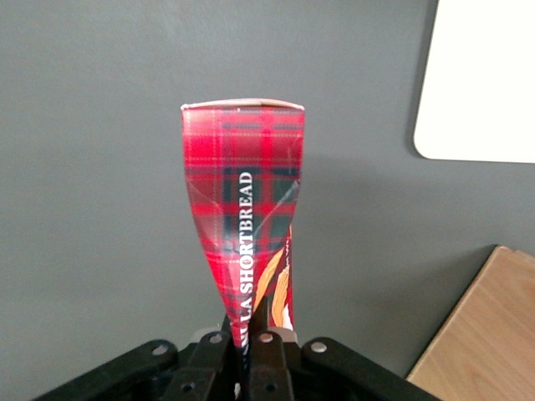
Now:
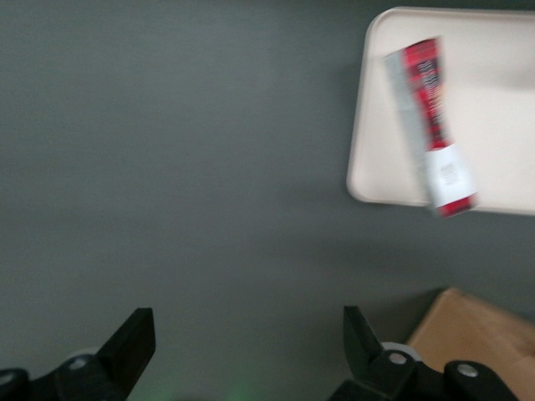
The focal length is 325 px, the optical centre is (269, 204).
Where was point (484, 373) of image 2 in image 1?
on the gripper
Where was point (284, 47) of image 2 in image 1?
out of view
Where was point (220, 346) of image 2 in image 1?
hidden
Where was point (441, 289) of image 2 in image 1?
[494, 246]
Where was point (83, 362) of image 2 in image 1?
on the gripper
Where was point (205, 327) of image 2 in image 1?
hidden
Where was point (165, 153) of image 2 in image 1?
hidden
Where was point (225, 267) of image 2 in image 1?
hidden
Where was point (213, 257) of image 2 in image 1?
hidden
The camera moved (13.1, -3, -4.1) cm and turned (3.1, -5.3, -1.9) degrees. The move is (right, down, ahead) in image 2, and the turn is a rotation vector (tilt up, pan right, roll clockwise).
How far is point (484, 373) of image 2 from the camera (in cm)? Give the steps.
Same point in image 1: it moves with the camera, so can't triangulate
Depth by eye ≈ 9.2 cm
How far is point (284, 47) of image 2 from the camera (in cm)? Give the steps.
Same point in image 1: out of view, so can't triangulate
Depth by eye ≈ 45.2 cm
